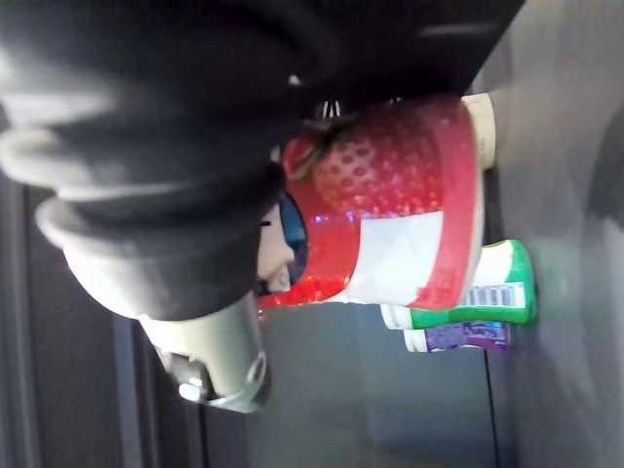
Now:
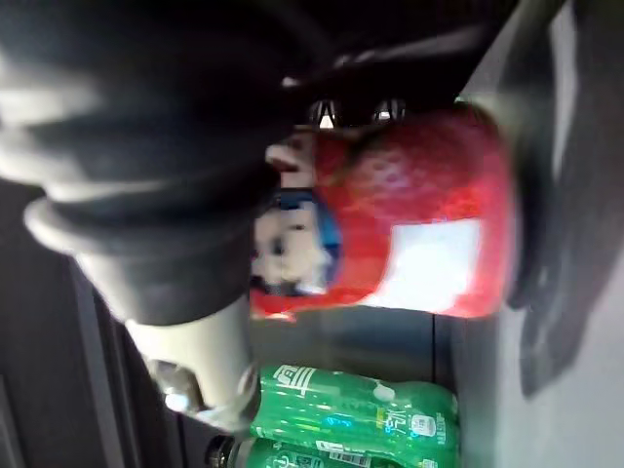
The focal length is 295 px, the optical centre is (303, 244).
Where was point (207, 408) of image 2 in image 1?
on the gripper
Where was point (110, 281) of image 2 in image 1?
on the gripper
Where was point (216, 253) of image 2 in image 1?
on the gripper
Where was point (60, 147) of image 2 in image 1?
on the gripper
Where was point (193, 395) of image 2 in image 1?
on the gripper
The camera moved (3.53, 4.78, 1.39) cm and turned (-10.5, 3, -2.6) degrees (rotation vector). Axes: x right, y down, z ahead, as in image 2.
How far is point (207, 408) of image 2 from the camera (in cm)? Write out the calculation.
In image 1: it moves with the camera, so can't triangulate
Estimated depth ≈ 8.6 cm
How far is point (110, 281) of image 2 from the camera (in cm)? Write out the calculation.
In image 1: it moves with the camera, so can't triangulate
Estimated depth ≈ 6.2 cm
